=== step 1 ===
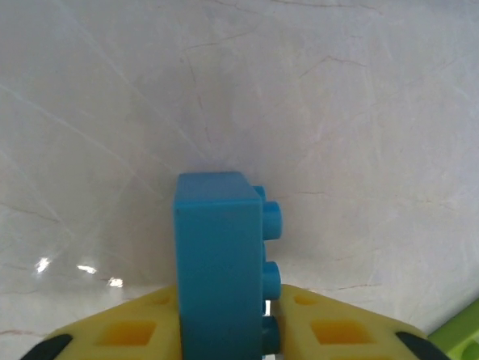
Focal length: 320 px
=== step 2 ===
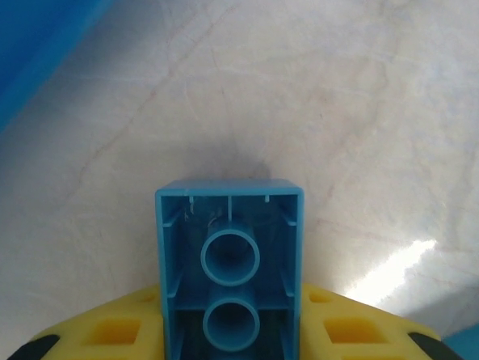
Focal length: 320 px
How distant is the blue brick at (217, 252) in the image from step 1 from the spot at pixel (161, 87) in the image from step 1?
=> about 5.0 cm
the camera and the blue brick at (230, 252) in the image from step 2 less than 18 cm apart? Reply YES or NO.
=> YES
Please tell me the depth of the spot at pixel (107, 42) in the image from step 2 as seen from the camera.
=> about 8.7 cm
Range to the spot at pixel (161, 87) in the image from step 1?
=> about 8.9 cm
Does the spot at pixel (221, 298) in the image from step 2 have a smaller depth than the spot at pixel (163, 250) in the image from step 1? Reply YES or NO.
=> YES
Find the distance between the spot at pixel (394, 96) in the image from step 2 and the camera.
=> about 9.1 cm
